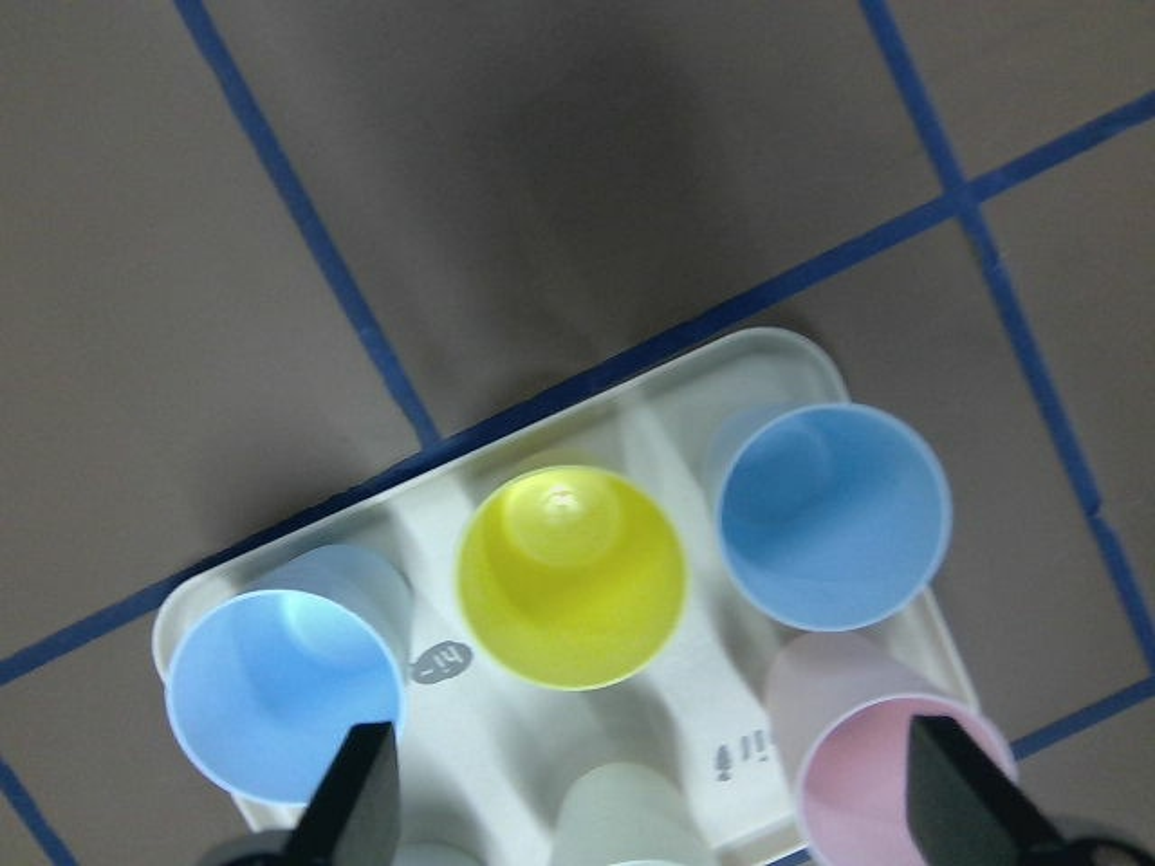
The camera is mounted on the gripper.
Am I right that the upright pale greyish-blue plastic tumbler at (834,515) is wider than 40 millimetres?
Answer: yes
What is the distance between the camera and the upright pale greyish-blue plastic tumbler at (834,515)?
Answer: The depth is 319 millimetres.
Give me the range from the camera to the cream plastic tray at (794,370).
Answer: 341 millimetres, roughly.
